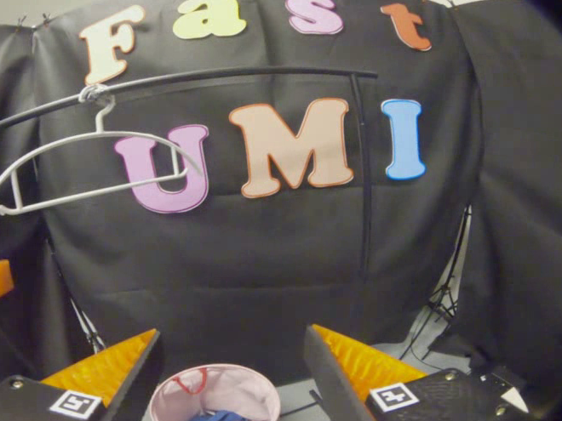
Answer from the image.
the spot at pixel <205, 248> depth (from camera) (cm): 82.6
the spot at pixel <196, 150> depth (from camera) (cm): 75.1
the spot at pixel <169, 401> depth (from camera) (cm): 57.7
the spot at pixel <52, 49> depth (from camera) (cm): 54.9
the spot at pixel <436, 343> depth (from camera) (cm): 105.1
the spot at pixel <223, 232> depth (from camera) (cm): 82.7
